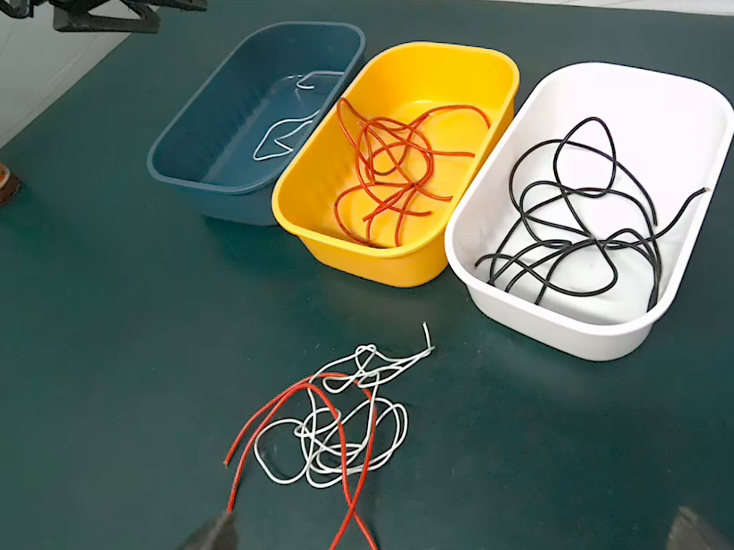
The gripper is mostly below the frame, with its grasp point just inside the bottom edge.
Sideways adjustment for the white bin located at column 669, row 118?
[1] left by 20.2 cm [2] right by 20.2 cm
2
how far ahead along the gripper direction is the white bin
[1] 86.9 cm [2] 39.6 cm
2
